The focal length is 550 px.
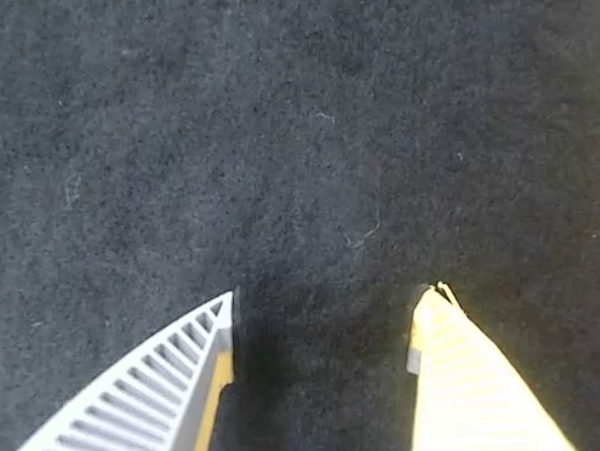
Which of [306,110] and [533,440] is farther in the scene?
[306,110]

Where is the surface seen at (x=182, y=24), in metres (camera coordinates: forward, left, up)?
(0.135, 0.029, 0.050)

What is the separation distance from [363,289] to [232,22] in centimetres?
7.3

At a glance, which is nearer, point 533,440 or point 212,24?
point 533,440

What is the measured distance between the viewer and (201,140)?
0.436 feet

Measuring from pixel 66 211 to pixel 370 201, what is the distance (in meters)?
0.07

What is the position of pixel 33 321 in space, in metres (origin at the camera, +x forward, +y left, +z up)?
(0.129, 0.064, -0.023)

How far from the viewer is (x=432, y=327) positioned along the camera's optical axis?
0.367ft

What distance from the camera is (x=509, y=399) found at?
0.09 metres

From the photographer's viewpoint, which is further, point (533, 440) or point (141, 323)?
point (141, 323)

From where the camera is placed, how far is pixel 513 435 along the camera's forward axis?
0.274ft

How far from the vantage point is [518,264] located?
0.441ft

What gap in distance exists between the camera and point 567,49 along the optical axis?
138 millimetres

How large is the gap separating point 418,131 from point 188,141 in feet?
0.18

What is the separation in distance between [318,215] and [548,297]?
5.7 centimetres

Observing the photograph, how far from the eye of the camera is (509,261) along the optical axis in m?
0.13

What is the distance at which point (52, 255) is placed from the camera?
130mm

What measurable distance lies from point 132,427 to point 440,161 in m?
0.09

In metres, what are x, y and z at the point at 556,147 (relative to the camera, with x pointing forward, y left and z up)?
(0.137, -0.061, 0.019)

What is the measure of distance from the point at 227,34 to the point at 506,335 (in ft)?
0.32

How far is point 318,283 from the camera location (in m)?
0.13
